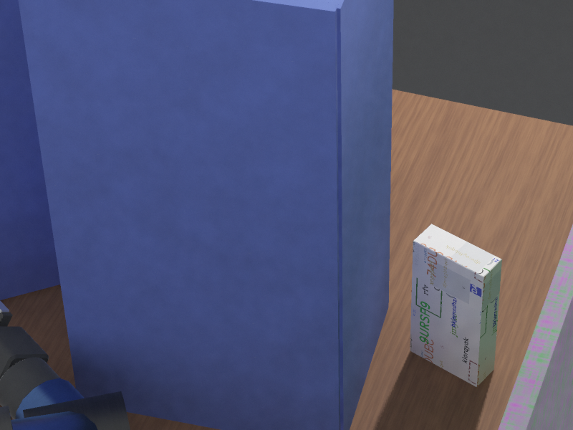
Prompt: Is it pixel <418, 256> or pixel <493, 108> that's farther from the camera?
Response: pixel <493, 108>

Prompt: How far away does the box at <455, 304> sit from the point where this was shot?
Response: 2.11 meters

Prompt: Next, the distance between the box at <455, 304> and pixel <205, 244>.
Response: 0.33 meters

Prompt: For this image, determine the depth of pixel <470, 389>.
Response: 2.17 meters

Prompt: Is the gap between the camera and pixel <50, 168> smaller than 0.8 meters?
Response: no

